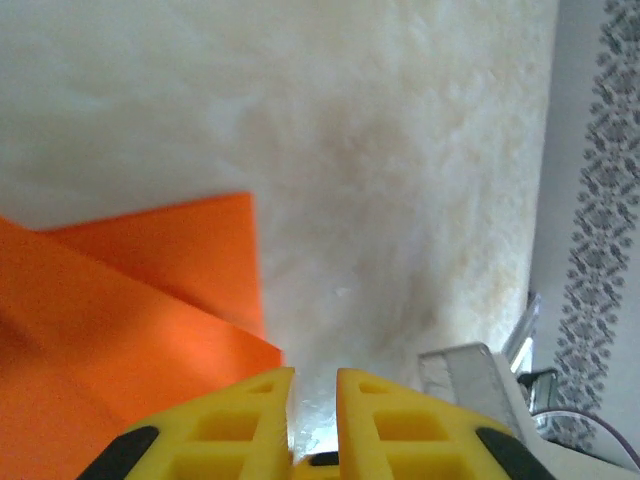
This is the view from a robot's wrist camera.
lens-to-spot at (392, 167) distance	21.7 cm
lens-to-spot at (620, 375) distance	58.7 cm
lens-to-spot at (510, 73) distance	35.3 cm
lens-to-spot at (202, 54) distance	11.9 cm
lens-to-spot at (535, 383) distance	56.4 cm
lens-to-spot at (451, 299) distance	32.3 cm
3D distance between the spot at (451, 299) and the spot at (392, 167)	15.4 cm
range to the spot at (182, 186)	12.1 cm
